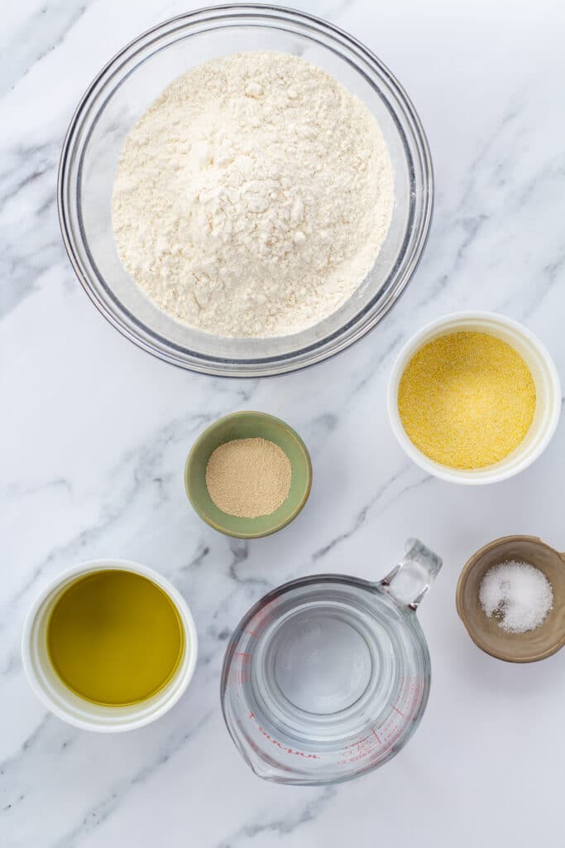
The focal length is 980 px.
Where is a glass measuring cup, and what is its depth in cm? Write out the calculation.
Position in the image: (329, 673)
Edge pixels: (250, 765), (433, 553)
Apparent size = sqrt((433 - 250)^2 + (765 - 553)^2) = 280 px
Actual size ≈ 15.6 cm
Distance = focal length * actual size / apparent size = 980 * 15.6 / 280 = 54.6 cm
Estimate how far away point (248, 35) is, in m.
0.55
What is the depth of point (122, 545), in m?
0.57
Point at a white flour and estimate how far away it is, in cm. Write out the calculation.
Position in the image: (252, 195)
Edge pixels: (171, 315), (333, 80)
Apparent size = sqrt((333 - 171)^2 + (315 - 80)^2) = 285 px
Actual size ≈ 15.4 cm
Distance = focal length * actual size / apparent size = 980 * 15.4 / 285 = 53.0 cm
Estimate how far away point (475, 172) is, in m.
0.57
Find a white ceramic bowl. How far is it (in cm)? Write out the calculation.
Position in the image: (68, 697)
Edge pixels: (24, 634), (188, 683)
Apparent size = sqrt((188 - 24)^2 + (683 - 634)^2) = 171 px
Actual size ≈ 9.5 cm
Distance = focal length * actual size / apparent size = 980 * 9.5 / 171 = 54.4 cm
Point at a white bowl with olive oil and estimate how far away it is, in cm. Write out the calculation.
Position in the image: (110, 646)
Edge pixels: (26, 672), (193, 621)
Apparent size = sqrt((193 - 26)^2 + (672 - 621)^2) = 175 px
Actual size ≈ 10.0 cm
Distance = focal length * actual size / apparent size = 980 * 10.0 / 175 = 56.0 cm
